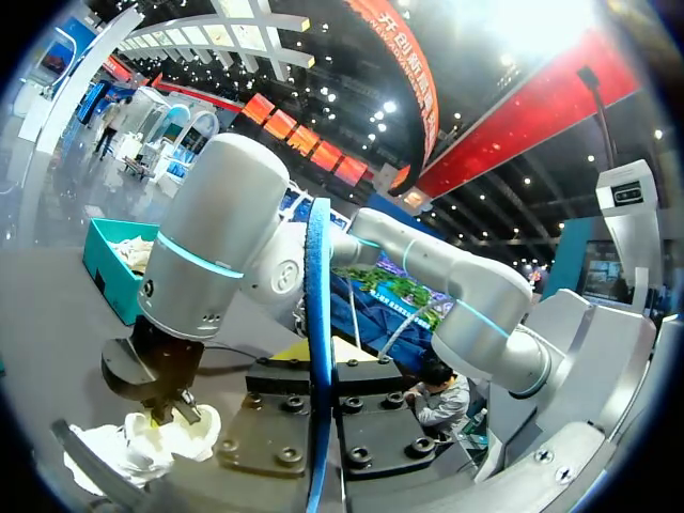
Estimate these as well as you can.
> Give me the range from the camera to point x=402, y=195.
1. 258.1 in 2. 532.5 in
1
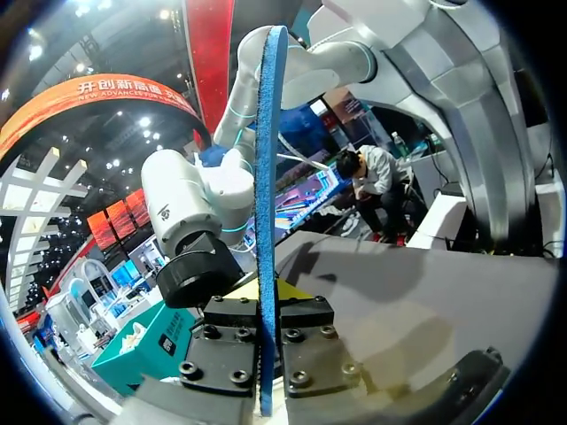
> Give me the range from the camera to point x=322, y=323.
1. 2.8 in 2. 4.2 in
1
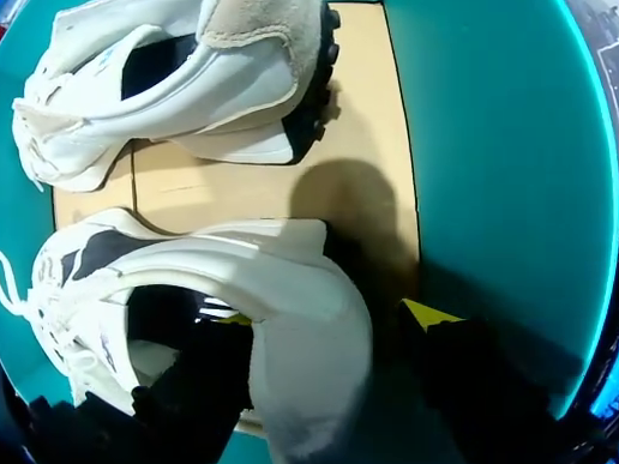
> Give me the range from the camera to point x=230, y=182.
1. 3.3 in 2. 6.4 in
2
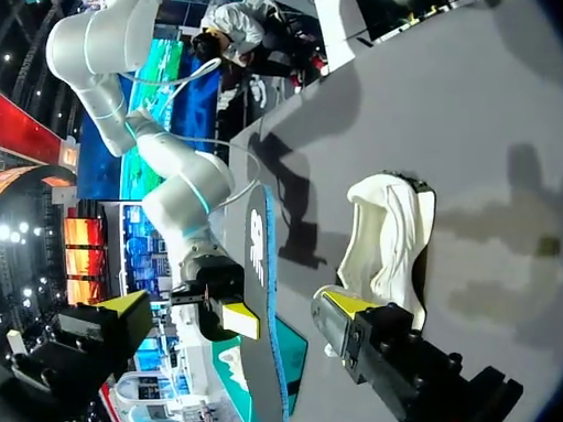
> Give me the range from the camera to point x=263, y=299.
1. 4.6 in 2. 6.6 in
2
